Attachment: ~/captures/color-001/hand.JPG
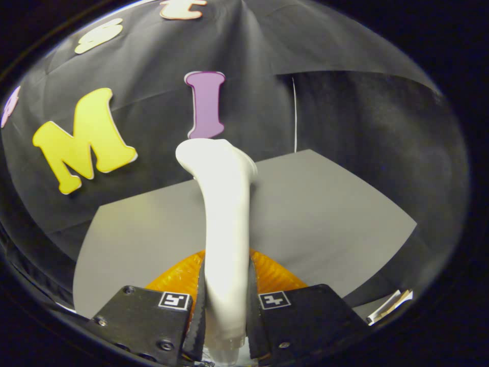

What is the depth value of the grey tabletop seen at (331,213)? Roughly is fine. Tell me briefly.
Estimated at 19 cm.
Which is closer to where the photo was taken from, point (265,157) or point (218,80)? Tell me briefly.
Pretty sure it's point (218,80).
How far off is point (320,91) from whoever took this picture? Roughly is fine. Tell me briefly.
About 40 cm.
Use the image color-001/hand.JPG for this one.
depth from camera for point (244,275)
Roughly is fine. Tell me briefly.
Roughly 10 cm from the viewpoint.
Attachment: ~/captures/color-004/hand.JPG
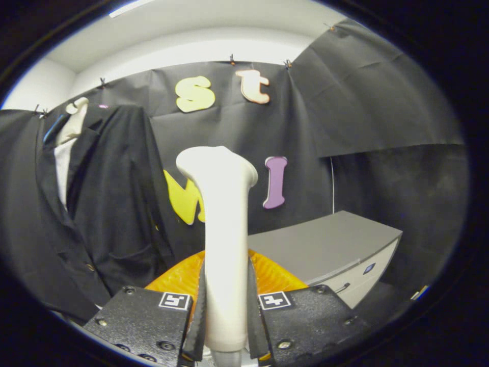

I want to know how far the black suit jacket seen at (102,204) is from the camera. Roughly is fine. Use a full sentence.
The black suit jacket seen at (102,204) sits about 22 cm away.
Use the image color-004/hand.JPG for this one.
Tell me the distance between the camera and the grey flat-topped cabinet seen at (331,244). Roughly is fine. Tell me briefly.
Looks like 35 cm.
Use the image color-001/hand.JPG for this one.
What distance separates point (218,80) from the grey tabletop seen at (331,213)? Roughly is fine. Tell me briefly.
My estimate is 57 cm.
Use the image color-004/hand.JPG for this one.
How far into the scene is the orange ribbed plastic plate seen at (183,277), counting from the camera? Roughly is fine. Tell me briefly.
It's roughly 9 cm from the lens.
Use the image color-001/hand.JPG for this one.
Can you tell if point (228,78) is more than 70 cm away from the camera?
No.
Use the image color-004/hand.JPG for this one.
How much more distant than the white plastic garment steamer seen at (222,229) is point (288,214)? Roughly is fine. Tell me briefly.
About 76 cm further away.
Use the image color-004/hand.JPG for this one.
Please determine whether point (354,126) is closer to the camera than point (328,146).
Yes.
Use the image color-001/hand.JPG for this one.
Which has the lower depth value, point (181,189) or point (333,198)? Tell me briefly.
The nearer one is point (333,198).
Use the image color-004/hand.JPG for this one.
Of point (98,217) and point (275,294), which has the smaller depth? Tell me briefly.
Point (275,294), it seems.
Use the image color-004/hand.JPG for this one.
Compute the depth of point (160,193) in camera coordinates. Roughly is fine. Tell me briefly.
About 29 cm from the camera.
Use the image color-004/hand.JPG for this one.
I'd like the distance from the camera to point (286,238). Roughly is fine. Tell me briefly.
It's about 45 cm away.
